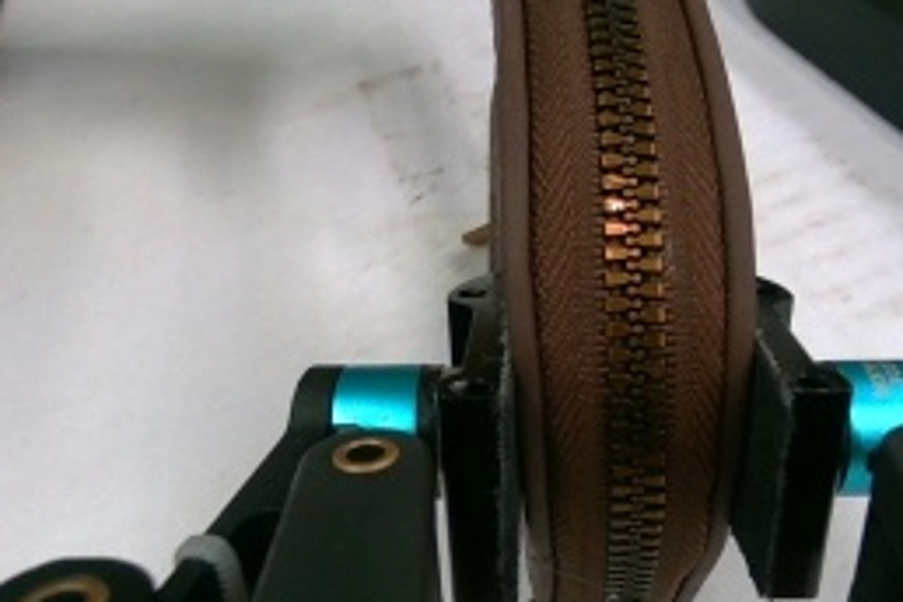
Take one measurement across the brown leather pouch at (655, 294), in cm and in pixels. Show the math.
Physical span ≈ 2.9 cm
Endpoints: (505, 294), (750, 294)
Span in the image = 750 - 505 = 245 px
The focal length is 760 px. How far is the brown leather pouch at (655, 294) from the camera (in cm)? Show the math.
Depth = focal length * physical span / span in the image = 760 * 2.9 / 245 = 9.0 cm
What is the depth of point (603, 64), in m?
0.090
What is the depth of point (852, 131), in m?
0.229
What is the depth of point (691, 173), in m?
0.088
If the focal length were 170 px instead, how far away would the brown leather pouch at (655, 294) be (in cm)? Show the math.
Depth = focal length * physical span / span in the image = 170 * 2.9 / 245 = 2.0 cm
